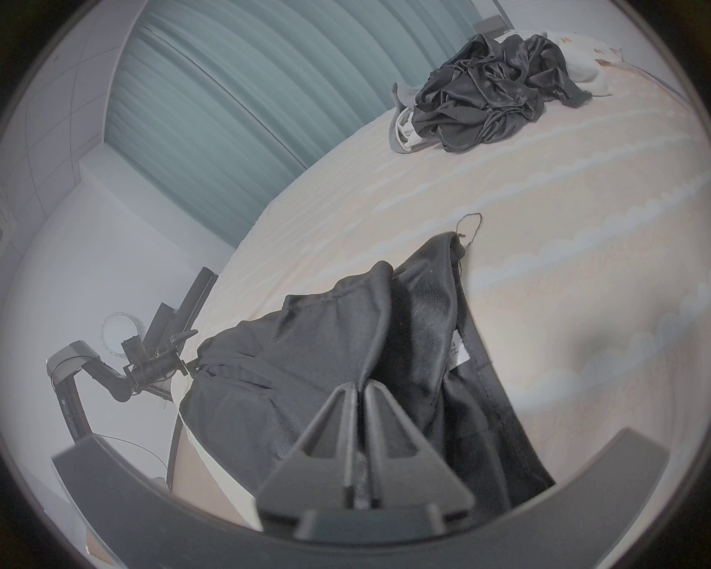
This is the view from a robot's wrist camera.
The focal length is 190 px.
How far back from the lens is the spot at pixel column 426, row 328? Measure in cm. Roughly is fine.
11
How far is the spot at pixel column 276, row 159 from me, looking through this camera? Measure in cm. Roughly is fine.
141
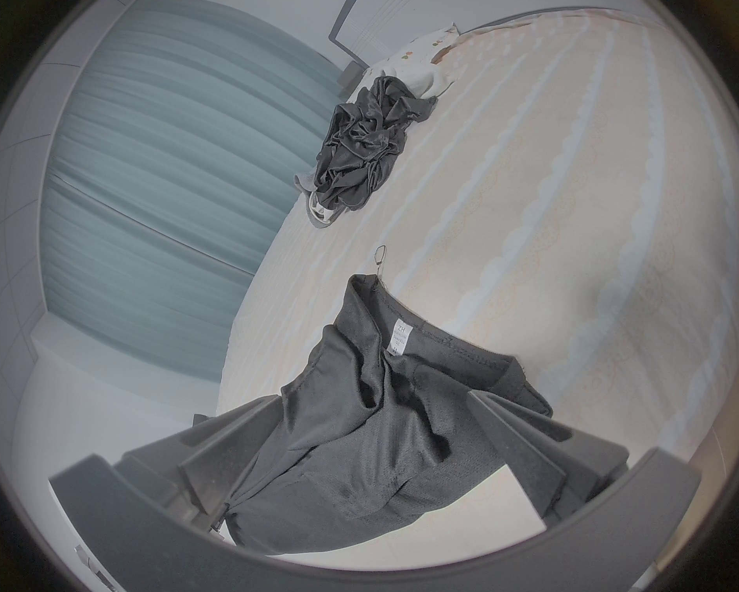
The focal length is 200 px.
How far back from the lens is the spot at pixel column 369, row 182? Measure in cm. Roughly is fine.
33
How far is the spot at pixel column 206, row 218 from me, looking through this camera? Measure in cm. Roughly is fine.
122
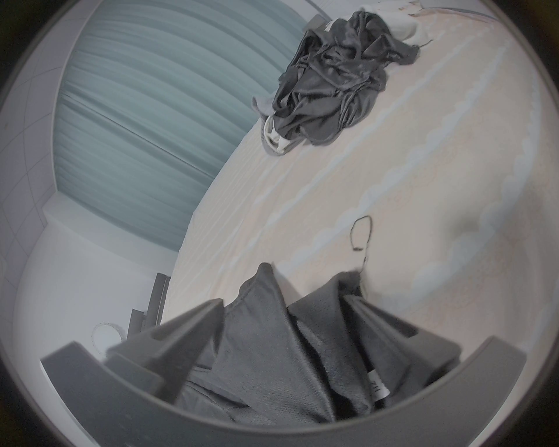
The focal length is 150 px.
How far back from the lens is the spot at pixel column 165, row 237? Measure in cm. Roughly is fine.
204
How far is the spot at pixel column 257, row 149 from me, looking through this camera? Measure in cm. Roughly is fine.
50
